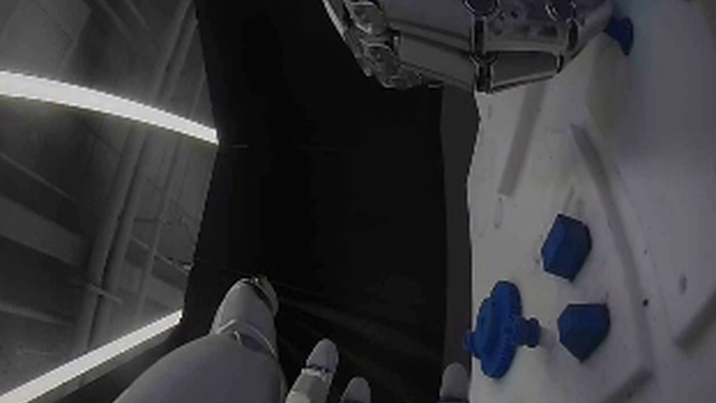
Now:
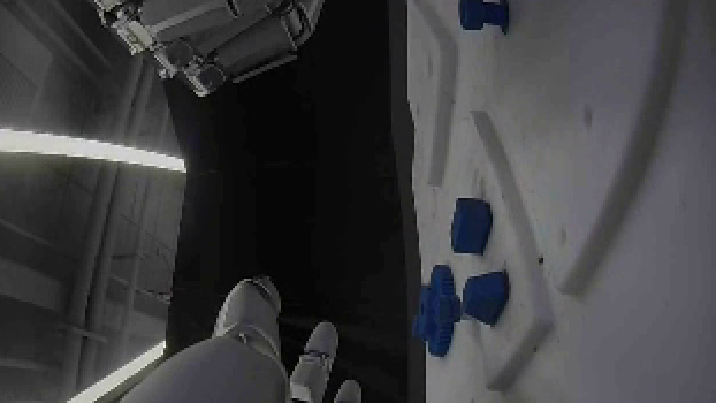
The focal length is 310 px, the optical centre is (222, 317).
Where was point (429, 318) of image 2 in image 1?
[490, 336]
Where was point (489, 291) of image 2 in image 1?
[587, 324]
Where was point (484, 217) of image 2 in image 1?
[582, 242]
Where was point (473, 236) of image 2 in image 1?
[567, 259]
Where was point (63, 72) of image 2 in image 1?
[99, 27]
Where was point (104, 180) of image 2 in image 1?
[133, 141]
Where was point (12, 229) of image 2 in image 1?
[36, 179]
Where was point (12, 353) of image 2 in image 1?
[27, 303]
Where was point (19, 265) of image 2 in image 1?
[41, 216]
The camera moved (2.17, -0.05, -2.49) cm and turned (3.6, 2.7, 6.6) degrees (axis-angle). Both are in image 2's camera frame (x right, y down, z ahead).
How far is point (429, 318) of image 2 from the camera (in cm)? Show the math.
In image 1: (490, 336)
Lens distortion: too large to triangulate
Depth ≈ 19.4 cm
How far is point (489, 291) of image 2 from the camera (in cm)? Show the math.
In image 1: (587, 324)
Lens distortion: too large to triangulate
Depth ≈ 9.4 cm
